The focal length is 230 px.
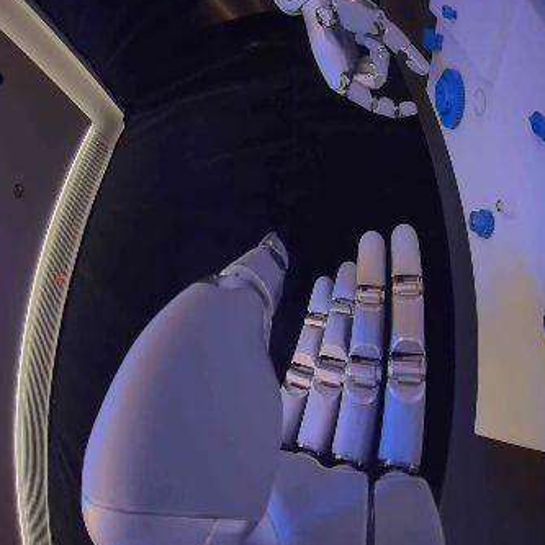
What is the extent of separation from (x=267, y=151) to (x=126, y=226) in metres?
0.725

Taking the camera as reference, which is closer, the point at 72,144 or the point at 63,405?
the point at 63,405

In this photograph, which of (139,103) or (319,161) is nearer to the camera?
(319,161)

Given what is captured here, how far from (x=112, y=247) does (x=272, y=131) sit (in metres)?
0.880

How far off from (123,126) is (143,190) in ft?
2.784

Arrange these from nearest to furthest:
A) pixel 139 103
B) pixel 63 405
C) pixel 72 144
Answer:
1. pixel 63 405
2. pixel 72 144
3. pixel 139 103

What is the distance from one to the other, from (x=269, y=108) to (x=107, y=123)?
1279 mm

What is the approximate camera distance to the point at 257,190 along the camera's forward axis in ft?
2.707

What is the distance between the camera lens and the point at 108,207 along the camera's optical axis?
1069mm

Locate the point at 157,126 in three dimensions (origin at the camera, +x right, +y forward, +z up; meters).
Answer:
(-0.683, 1.195, 0.756)

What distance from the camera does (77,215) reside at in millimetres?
1065

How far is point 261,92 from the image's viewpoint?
1045 millimetres

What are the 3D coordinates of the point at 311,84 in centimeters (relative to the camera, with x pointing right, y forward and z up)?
(20.6, 99.1, 75.7)

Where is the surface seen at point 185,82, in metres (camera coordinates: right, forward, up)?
(-0.551, 1.282, 1.063)

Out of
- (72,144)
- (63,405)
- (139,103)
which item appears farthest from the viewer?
(139,103)

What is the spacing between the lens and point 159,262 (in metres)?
0.826

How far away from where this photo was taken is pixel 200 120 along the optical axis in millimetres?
1081

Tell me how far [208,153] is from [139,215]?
40.3 centimetres

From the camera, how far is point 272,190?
811 mm

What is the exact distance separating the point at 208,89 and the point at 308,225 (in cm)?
103.4

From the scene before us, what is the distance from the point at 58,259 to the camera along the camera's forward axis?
36.49 inches

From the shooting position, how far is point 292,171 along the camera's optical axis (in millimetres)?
822

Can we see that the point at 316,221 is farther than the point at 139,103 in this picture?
No
